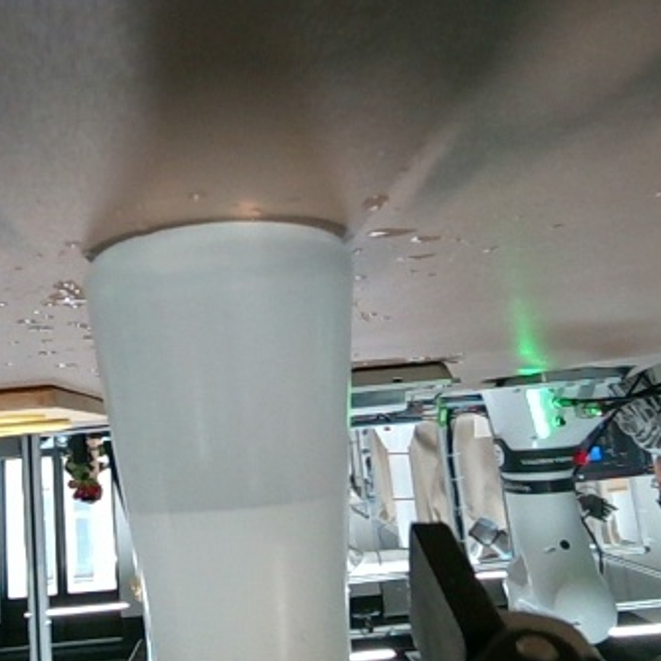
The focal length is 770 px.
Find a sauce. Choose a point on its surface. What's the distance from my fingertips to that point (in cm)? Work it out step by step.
Where the fingertips would meet: at (184, 532), depth ≈ 16.4 cm
Sauce: at (227, 429), depth ≈ 17.3 cm
Forward = object depth - fingertip depth = 17.3 - 16.4 = 0.9 cm
Right of the fingertips ≈ 0.9 cm
Down from the fingertips ≈ -2.0 cm
Total distance = sqrt(forward^2 + right^2 + down^2) = sqrt(0.9^2 + 0.9^2 + (-2.0)^2) = 2.4 cm
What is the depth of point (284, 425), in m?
0.176
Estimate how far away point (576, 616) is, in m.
1.107
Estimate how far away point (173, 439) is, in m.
0.176
